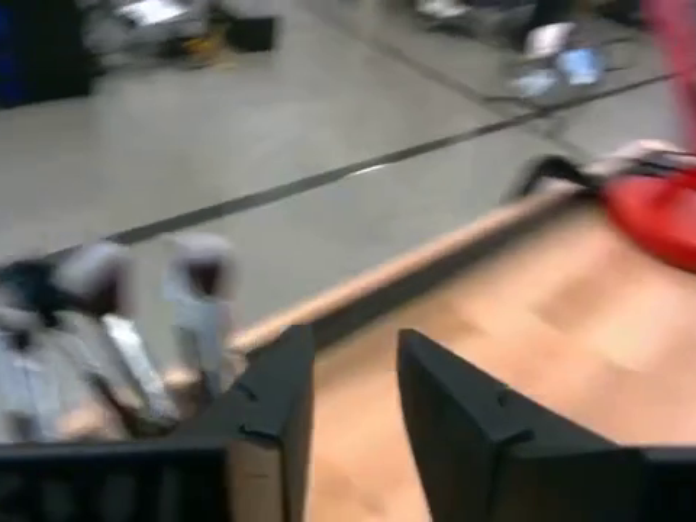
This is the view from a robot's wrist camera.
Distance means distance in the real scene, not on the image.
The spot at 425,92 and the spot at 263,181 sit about 1.49m from each other.
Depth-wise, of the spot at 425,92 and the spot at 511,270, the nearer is the spot at 511,270.
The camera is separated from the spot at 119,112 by 2.06m.
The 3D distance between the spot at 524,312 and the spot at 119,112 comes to 2.17m.
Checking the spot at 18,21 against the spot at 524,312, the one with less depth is the spot at 524,312.
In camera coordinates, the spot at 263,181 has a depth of 1.88m.
